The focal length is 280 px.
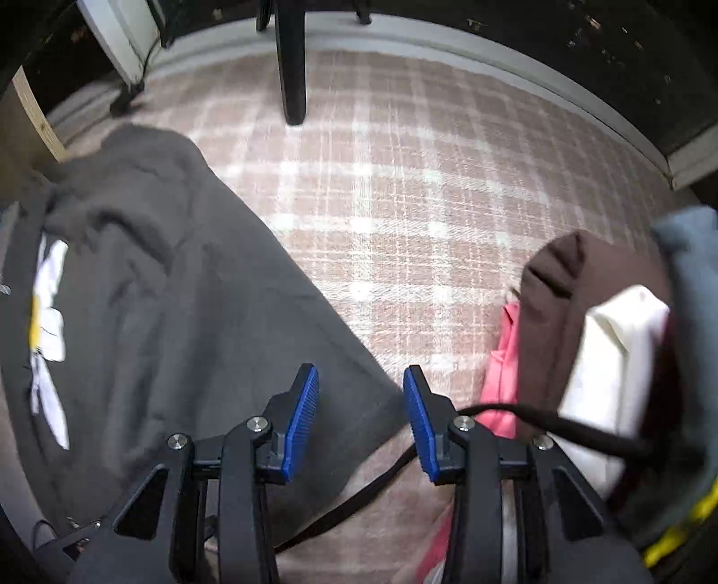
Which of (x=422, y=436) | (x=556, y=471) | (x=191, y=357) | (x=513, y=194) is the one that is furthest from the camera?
(x=513, y=194)

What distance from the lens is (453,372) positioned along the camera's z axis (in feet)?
0.500

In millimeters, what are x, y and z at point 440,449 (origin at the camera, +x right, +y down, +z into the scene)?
(23, 42, 67)

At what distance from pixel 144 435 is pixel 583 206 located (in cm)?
37.9

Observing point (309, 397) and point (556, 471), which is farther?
point (309, 397)

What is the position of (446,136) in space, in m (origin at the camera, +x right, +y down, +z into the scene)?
(0.067, -0.123, 0.175)

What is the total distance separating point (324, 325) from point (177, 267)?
9.7cm

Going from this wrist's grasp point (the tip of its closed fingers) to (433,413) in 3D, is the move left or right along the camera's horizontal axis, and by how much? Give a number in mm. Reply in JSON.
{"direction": "right", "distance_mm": 24}

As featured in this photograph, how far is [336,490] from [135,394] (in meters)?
0.131

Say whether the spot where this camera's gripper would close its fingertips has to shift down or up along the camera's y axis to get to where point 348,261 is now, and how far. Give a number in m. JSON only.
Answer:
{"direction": "up", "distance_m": 0.058}

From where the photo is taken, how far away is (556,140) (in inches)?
7.45

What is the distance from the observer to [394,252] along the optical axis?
160mm

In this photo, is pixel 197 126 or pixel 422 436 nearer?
pixel 422 436

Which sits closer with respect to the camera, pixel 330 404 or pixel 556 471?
pixel 556 471

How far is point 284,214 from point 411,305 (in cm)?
9.4

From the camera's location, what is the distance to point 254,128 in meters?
0.167

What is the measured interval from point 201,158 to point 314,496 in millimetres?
233

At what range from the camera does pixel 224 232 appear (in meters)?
0.148

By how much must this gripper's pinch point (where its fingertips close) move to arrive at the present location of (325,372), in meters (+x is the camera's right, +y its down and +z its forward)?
(-0.019, 0.002, 0.013)

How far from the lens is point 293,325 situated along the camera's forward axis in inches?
5.77

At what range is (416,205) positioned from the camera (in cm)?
16.5

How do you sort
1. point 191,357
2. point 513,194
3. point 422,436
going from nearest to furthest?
point 422,436
point 191,357
point 513,194

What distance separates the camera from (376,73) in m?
0.182

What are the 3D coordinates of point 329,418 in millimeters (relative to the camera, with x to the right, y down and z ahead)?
(-15, 63, 138)

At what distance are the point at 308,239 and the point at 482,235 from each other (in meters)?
0.111

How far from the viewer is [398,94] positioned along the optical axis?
0.588 feet

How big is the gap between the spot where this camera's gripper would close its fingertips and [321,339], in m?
0.031
